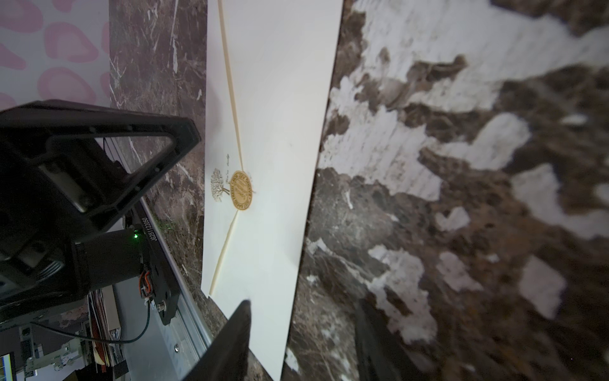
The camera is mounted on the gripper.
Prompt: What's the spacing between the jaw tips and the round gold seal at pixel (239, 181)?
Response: 8.9 cm.

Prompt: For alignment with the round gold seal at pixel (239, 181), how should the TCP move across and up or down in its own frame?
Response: Left by 4.5 cm, up by 2.7 cm.

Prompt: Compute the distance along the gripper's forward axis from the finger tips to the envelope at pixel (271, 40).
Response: 7.5 cm.

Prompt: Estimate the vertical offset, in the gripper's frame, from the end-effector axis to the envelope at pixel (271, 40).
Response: Up by 10.4 cm.

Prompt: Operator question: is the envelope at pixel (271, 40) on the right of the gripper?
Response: No.

